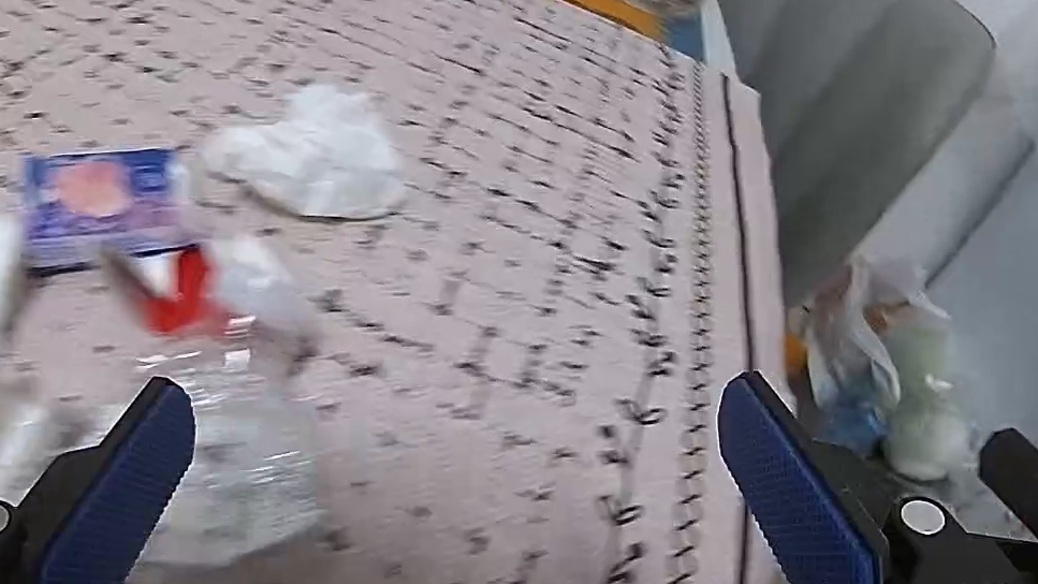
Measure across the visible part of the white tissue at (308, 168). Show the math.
Physical size ≈ 6.3 cm
Endpoints: (259, 194), (386, 129)
Apparent size = √((386 - 259)² + (194 - 129)²) = 143 px
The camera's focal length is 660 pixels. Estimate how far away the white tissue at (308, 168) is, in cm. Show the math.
Distance from the camera = focal length · physical size / apparent size = 660 · 6.3 / 143 = 29.1 cm
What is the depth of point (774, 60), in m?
0.879
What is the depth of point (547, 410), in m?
0.246
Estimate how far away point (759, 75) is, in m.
0.902
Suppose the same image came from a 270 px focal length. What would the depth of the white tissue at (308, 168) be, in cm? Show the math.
Distance from the camera = focal length · physical size / apparent size = 270 · 6.3 / 143 = 11.9 cm
